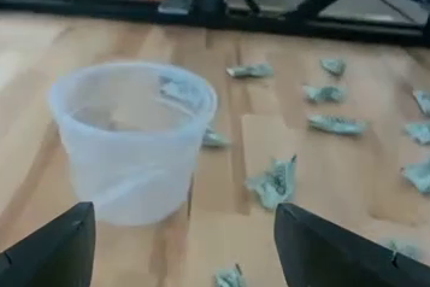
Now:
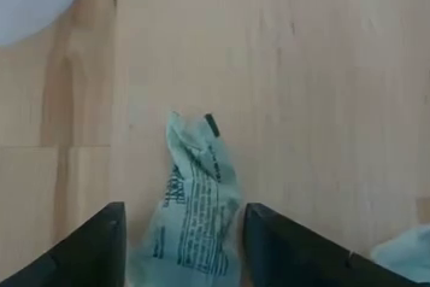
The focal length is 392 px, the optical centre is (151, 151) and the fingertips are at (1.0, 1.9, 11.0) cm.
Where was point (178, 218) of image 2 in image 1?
out of view
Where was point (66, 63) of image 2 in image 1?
[163, 242]
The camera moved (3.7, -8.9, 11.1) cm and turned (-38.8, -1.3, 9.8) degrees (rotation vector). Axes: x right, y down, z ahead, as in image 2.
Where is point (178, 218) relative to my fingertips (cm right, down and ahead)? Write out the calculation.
In image 1: out of view, so can't triangulate
Estimated depth ≈ 10.9 cm
Right of the camera = (x − centre x) × depth / focal length = (178 − 151) × 10.9 / 392 = 0.8 cm
Down from the camera = (y − centre y) × depth / focal length = (218 − 151) × 10.9 / 392 = 1.9 cm
Offset = (right, down, depth) − fingertips = (0.8, 1.9, 10.9) − (1.0, 1.9, 11.0) = (-0.2, 0.0, -0.1) cm
Between the fingers? yes
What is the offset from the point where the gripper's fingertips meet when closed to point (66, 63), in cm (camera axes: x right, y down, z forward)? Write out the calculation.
In image 1: (163, 242)
Lens distortion: small
Without the rotation = (163, 242) rotated by (38.8, 1.3, -9.8) degrees = (165, -41)
Shift in y = -41 − 63 = -104 px
Pixels from centre = -41 − 151 = -192 px
Depth = (focal length × move down − pixels from centre × move ahead) / shift = (392 × (-8.9) − (-192) × 11.1) / (-104) = (-3488.8 − (-2131.2)) / (-104) = -1357.6 / (-104) = 13.1 cm
Right of the camera = (x − centre x) × depth / focal length = (66 − 151) × 13.1 / 392 = -2.8 cm
Down from the camera = (y − centre y) × depth / focal length = (63 − 151) × 13.1 / 392 = -2.9 cm
Offset = (right, down, depth) − fingertips = (-2.8, -2.9, 13.1) − (1.0, 1.9, 11.0) = (-3.8, -4.8, 2.1) cm
Between the fingers? no
